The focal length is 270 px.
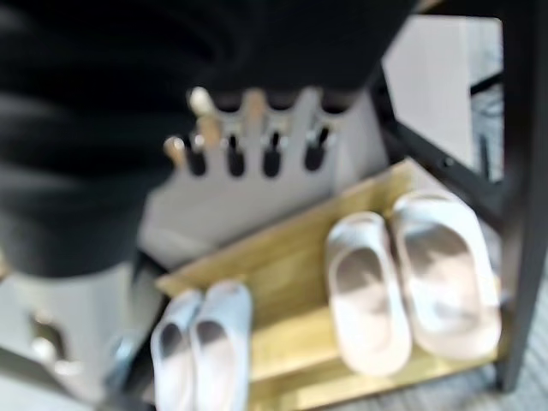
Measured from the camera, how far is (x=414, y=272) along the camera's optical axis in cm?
34.8

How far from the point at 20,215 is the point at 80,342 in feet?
0.232

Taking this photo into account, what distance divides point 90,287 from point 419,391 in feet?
2.246

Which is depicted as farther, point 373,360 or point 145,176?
point 373,360

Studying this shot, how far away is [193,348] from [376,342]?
11.51 inches

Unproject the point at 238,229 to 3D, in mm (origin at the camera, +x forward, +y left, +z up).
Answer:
(582, 49, -24)

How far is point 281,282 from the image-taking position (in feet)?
1.705

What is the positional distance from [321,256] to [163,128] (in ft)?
1.589

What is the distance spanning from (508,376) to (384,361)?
0.241 meters

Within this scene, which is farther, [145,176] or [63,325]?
[63,325]

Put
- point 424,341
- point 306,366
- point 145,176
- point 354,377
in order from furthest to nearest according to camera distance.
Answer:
point 354,377
point 306,366
point 424,341
point 145,176

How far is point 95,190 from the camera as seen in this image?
6.4cm

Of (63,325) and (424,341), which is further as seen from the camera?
(424,341)

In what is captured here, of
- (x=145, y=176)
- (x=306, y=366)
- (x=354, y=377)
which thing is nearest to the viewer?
(x=145, y=176)

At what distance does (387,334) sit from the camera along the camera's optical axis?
319mm

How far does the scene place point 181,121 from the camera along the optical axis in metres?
0.069

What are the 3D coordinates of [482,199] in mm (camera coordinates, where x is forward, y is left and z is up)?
(237, -194, 17)

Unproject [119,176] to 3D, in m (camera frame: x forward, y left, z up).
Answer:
(0.066, 0.035, 0.010)

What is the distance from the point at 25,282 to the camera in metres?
0.079

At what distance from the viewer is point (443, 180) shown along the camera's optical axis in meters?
0.286

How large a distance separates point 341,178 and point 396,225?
0.468 feet

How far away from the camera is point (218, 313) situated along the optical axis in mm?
458

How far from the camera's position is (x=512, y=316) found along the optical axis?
0.865ft
